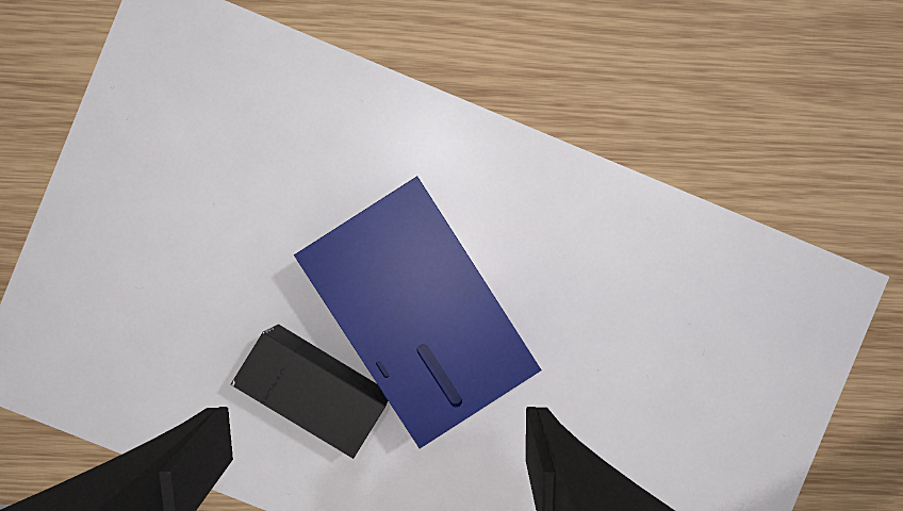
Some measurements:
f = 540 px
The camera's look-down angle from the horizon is 88°.
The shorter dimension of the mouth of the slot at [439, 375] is 9 mm.
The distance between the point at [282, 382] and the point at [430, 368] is 107 mm.
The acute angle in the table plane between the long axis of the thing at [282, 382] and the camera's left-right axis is 32°.
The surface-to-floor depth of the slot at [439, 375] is 9 mm.
